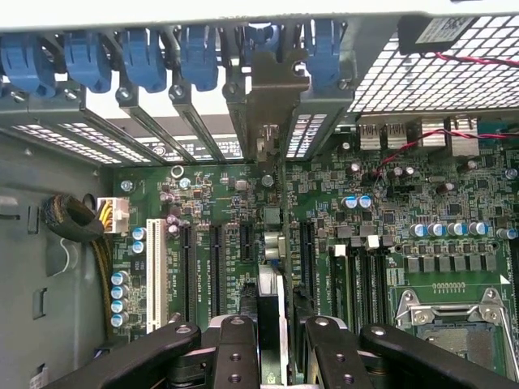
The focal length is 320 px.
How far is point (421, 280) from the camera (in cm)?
21.6
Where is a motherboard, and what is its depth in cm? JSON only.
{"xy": [402, 247], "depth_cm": 21.9}
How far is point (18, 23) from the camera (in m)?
0.079
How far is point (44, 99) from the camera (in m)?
0.120
